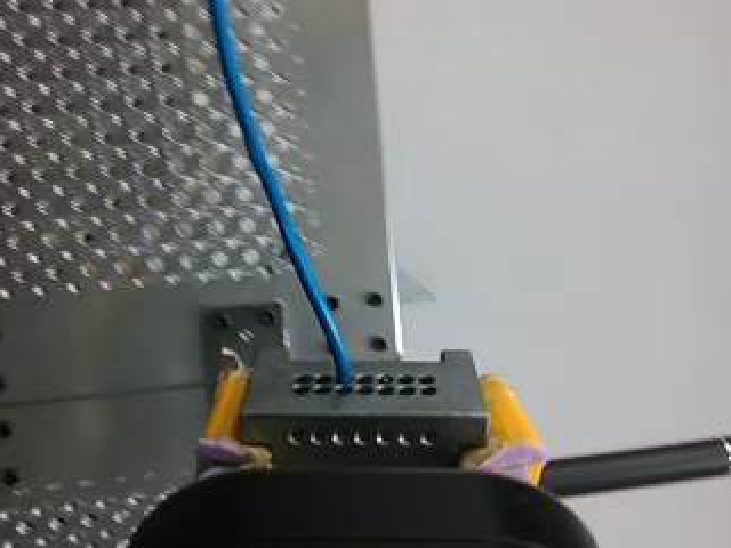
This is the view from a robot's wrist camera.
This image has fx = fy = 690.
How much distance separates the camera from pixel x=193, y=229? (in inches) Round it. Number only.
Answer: 17
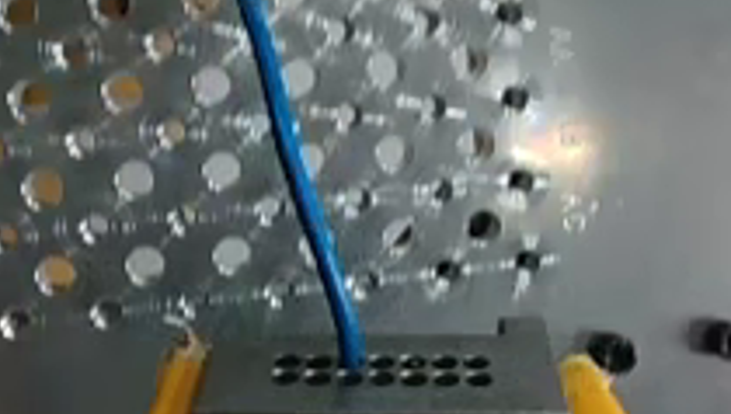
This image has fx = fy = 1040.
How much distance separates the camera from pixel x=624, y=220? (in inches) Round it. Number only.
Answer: 10
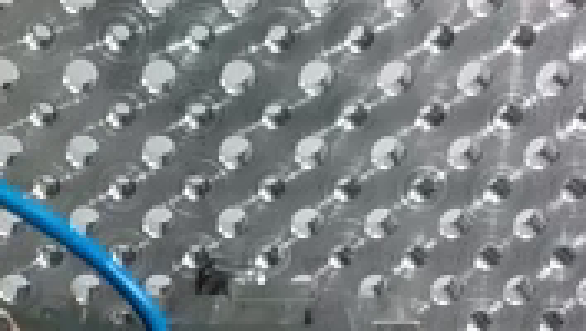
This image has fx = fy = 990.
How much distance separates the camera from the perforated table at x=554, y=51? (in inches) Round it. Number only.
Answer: 10
